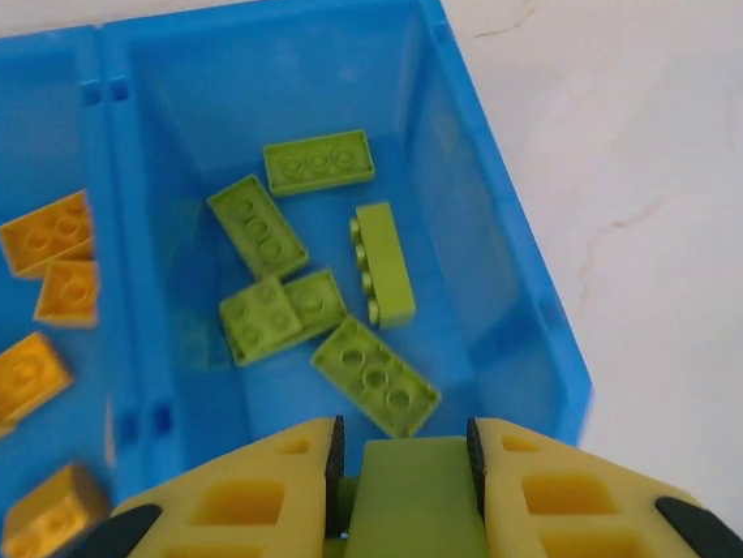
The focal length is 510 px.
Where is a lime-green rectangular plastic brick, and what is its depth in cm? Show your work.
Location: (325, 162)
Endpoints: (267, 171), (370, 154)
Span in the image = √((370 - 267)² + (171 - 154)²) = 104 px
True span ≈ 6.3 cm
Distance = focal length × true span / span in the image = 510 × 6.3 / 104 = 30.9 cm
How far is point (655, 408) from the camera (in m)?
0.294
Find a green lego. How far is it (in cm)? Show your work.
Location: (252, 220)
Endpoints: (235, 245), (281, 215)
Span in the image = √((281 - 235)² + (245 - 215)²) = 55 px
True span ≈ 3.1 cm
Distance = focal length × true span / span in the image = 510 × 3.1 / 55 = 28.7 cm
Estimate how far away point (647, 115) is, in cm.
36.6
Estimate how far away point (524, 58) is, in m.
0.375
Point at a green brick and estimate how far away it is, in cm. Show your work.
Location: (417, 520)
Endpoints: (355, 503), (476, 503)
Span in the image = 476 - 355 = 121 px
True span ≈ 1.7 cm
Distance = focal length × true span / span in the image = 510 × 1.7 / 121 = 7.2 cm
